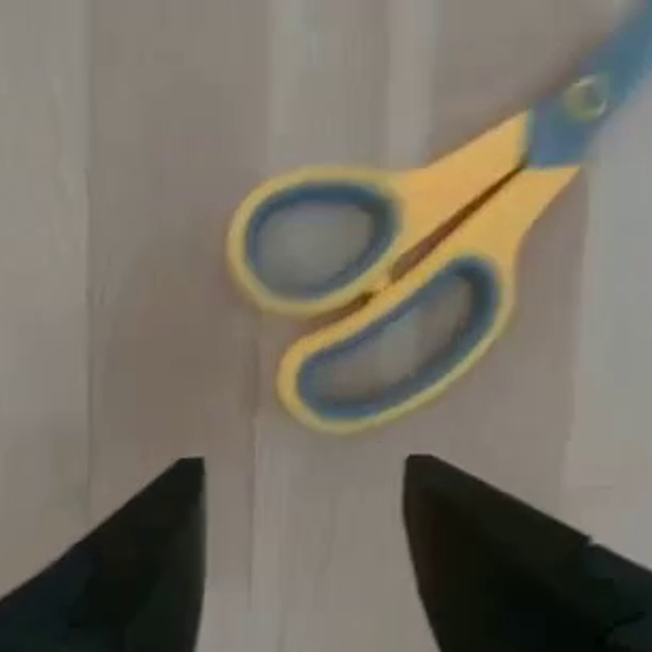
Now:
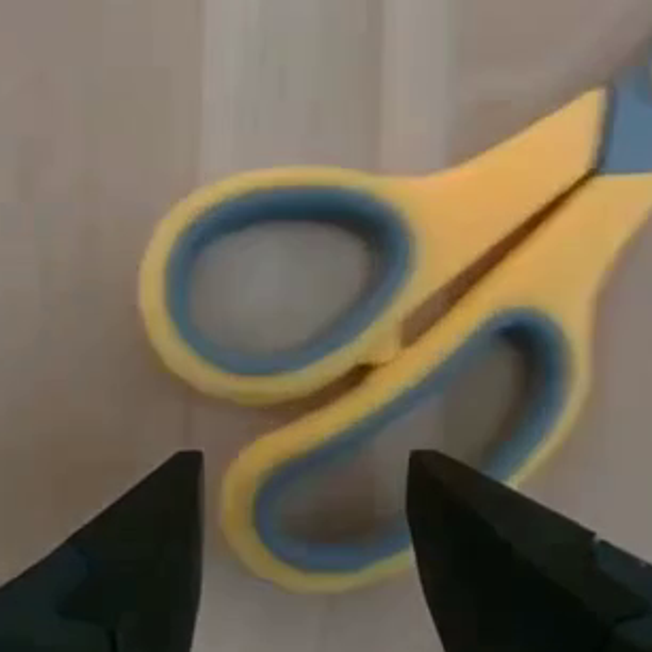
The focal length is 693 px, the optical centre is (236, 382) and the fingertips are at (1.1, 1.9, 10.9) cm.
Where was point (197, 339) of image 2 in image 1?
[262, 276]
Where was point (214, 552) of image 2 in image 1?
[272, 411]
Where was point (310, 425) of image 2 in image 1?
[331, 331]
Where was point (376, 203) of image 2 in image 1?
[374, 190]
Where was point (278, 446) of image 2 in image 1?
[311, 345]
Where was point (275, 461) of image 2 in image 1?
[309, 354]
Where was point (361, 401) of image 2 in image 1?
[365, 316]
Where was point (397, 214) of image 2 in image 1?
[388, 197]
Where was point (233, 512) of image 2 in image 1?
[284, 385]
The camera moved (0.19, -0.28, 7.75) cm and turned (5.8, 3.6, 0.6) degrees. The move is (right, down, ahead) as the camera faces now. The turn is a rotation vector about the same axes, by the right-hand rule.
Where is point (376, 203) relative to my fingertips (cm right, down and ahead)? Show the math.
Match in image 1: (374, 190)
Lens distortion: small
With the camera's turn undone = (374, 190) rotated by (-5.8, -3.6, -0.6) degrees = (325, 264)
Shift in y = 264 - 203 = 61 px
Pixels from centre = 264 - 382 = -118 px
Depth = (focal length × move down - pixels from centre × move ahead) / shift = (693 × (-0.28) - (-118) × 7.75) / 61 = (-194.04 - (-914.5)) / 61 = 720.46 / 61 = 11.8 cm
Right of the camera = (x - centre x) × depth / focal length = (376 - 236) × 11.8 / 693 = 2.4 cm
Down from the camera = (y - centre y) × depth / focal length = (203 - 382) × 11.8 / 693 = -3.0 cm
Offset = (right, down, depth) - fingertips = (2.4, -3.0, 11.8) - (1.1, 1.9, 10.9) = (1.3, -4.9, 0.9) cm
Between the fingers? no
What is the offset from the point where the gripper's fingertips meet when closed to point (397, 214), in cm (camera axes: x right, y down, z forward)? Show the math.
Match in image 1: (388, 197)
Lens distortion: small
With the camera's turn undone = (388, 197) rotated by (-5.8, -3.6, -0.6) degrees = (339, 271)
Shift in x = 339 - 397 = -58 px
Pixels from centre = 339 - 236 = 103 px
Depth = (focal length × move right - pixels from centre × move ahead) / shift = (693 × 0.19 - 103 × 7.75) / (-58) = (131.67 - 798.25) / (-58) = -666.58 / (-58) = 11.5 cm
Right of the camera = (x - centre x) × depth / focal length = (397 - 236) × 11.5 / 693 = 2.7 cm
Down from the camera = (y - centre y) × depth / focal length = (214 - 382) × 11.5 / 693 = -2.8 cm
Offset = (right, down, depth) - fingertips = (2.7, -2.8, 11.5) - (1.1, 1.9, 10.9) = (1.6, -4.7, 0.6) cm
Between the fingers? no
